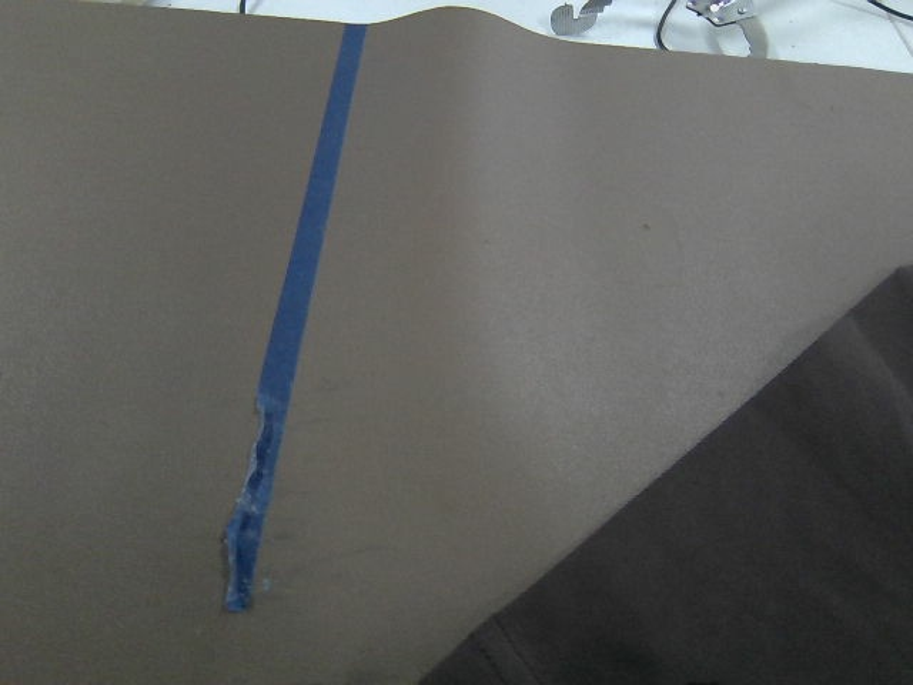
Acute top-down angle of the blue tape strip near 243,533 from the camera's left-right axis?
88°.
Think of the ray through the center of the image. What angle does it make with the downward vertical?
34°.
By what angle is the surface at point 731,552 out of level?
0°.
